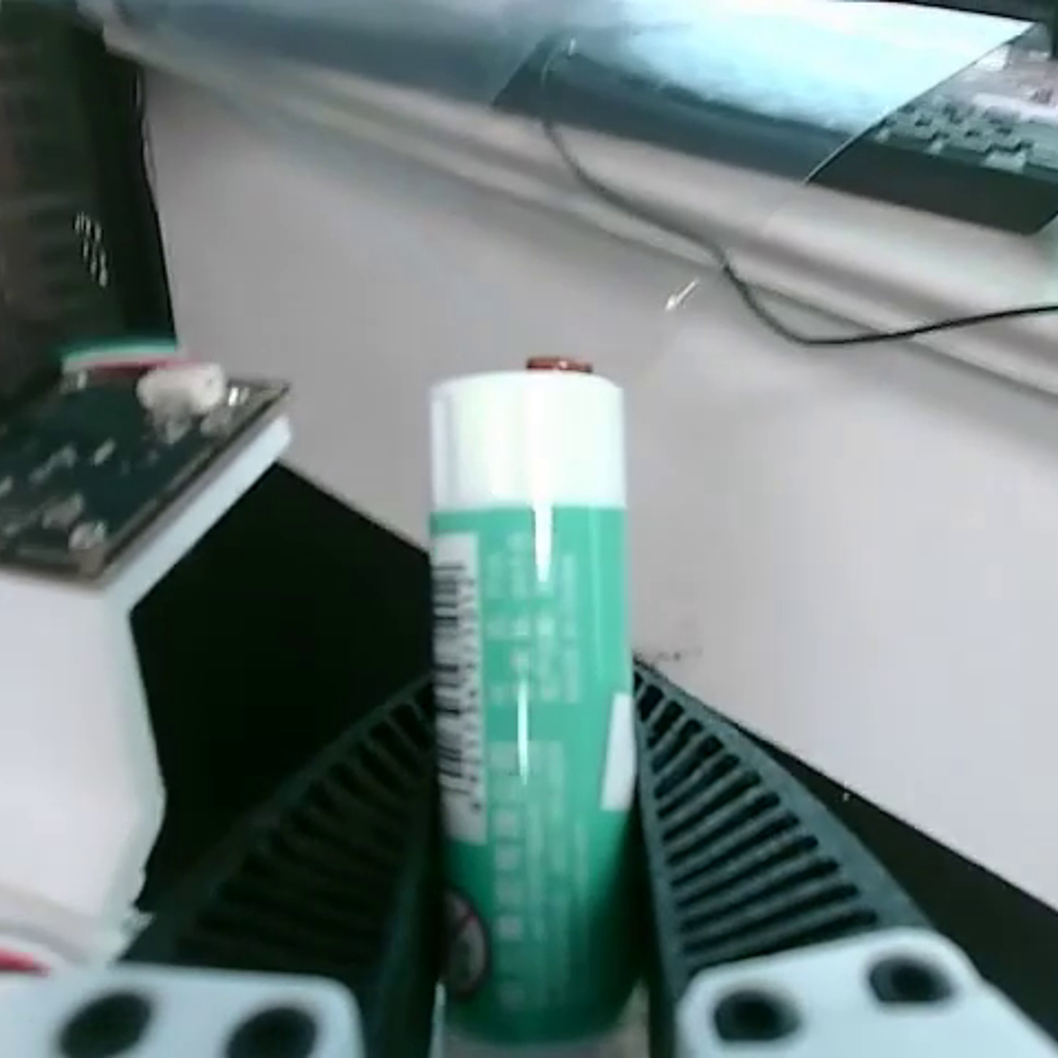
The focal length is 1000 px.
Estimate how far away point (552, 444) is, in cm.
10.6
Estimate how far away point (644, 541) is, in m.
0.504
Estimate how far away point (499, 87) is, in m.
0.413
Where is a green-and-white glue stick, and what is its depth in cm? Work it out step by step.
Position in the image: (525, 549)
Edge pixels: (436, 707), (632, 701)
Apparent span = sqrt((632 - 436)**2 + (707 - 701)**2) = 196 px
True span ~ 2.1 cm
Depth = focal length * true span / apparent span = 1000 * 2.1 / 196 = 10.7 cm
